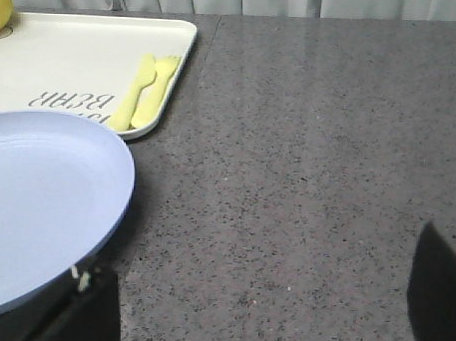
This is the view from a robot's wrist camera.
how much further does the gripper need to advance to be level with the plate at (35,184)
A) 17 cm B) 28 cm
B)
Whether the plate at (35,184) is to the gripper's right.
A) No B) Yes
A)
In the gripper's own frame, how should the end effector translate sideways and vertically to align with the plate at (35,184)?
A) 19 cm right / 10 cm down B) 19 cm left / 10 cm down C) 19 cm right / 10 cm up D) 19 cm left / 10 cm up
B)
